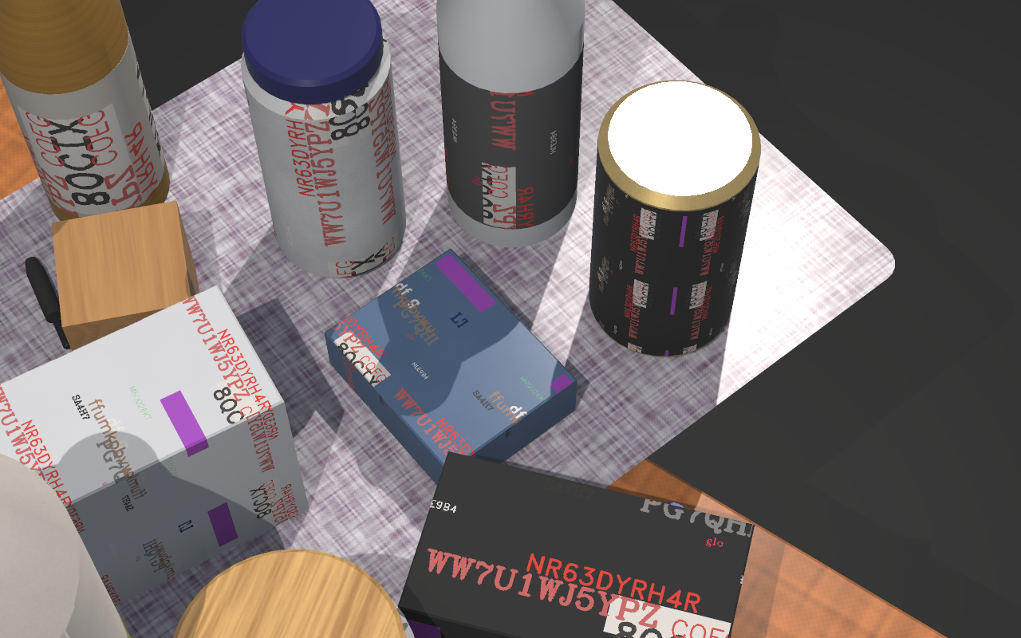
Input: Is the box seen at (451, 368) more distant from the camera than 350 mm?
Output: Yes.
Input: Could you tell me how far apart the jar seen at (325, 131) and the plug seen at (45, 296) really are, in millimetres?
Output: About 174 mm.
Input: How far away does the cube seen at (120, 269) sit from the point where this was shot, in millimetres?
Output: About 767 mm.
